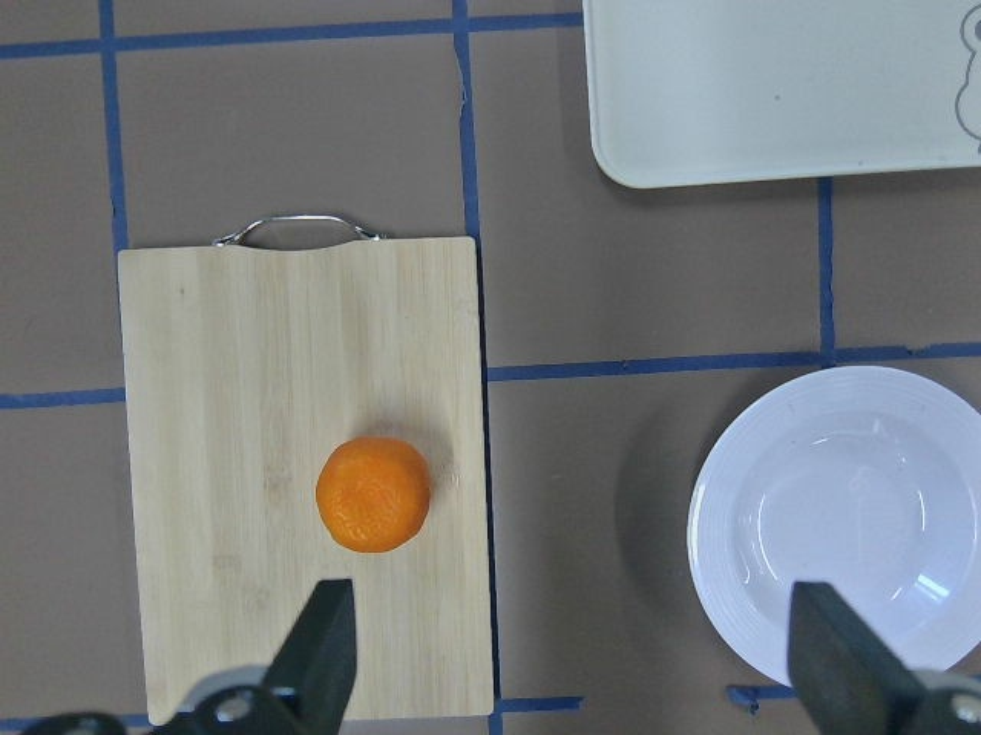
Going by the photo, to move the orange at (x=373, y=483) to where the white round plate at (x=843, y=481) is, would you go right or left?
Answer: Right.
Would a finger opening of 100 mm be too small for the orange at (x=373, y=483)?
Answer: No.
